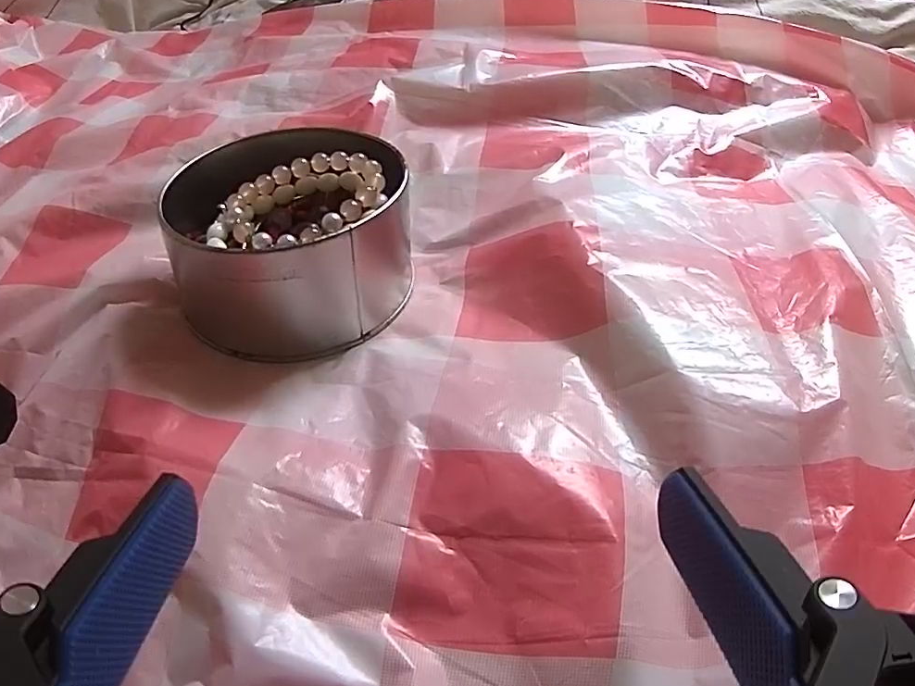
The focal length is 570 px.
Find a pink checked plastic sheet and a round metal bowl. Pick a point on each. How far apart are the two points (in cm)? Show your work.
Pink checked plastic sheet: pixel (787, 262), depth ≈ 20.2 cm
Round metal bowl: pixel (314, 299), depth ≈ 18.8 cm
Difference across the image ≈ 18.8 cm
Depth difference = 20.2 - 18.8 = 1.4 cm
Total distance = √(difference across the image² + depth difference²) = √(18.8² + 1.4²) = 18.9 cm
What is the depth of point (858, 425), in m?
0.137
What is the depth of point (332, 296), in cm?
19.2
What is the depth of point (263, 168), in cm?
24.3
